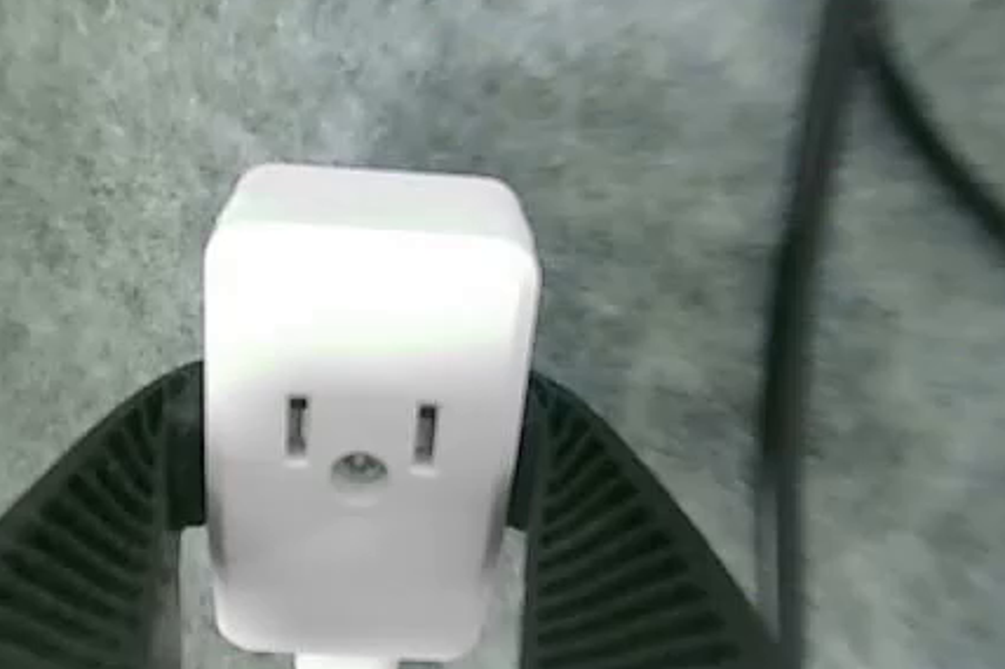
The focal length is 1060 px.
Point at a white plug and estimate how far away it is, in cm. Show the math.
Pixel: (369, 294)
Opposite edges: (204, 425), (518, 445)
Apparent size = sqrt((518 - 204)**2 + (445 - 425)**2) = 315 px
Real size ~ 3.3 cm
Depth = focal length * real size / apparent size = 1060 * 3.3 / 315 = 11.1 cm
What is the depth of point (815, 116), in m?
0.144
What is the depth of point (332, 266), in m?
0.104
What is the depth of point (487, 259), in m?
0.103
